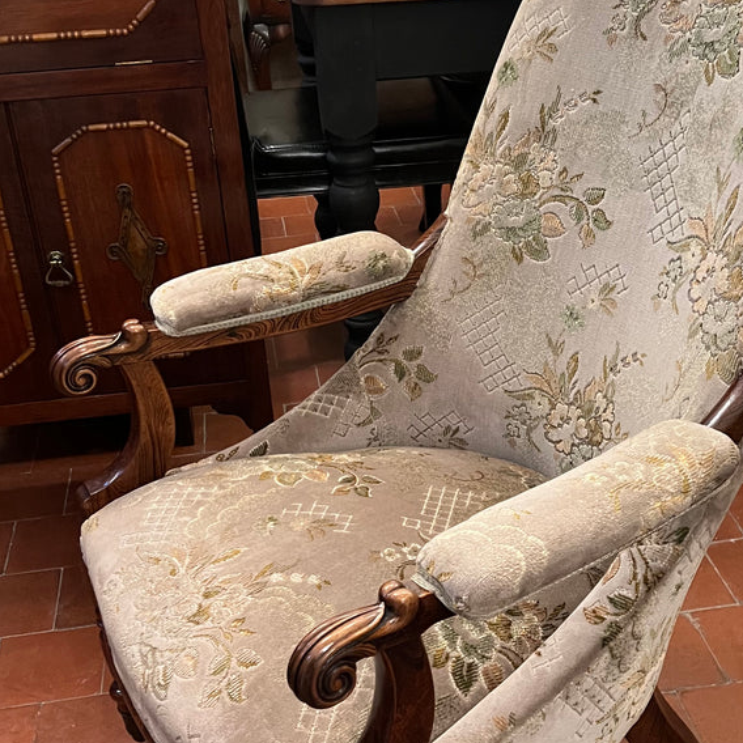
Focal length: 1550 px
Let me check the distance from the chair seat cushion at pixel column 267, row 589 to the spot at pixel column 195, row 738. Use metres. Leave out the unit.
0.17
From where this photo was taken, how far away is the chair seat cushion at pixel column 267, row 589? Use metres. Leave out the unit.
1.57
depth of the spot at pixel column 177, row 502
Use metres. Leave out the unit.
1.68
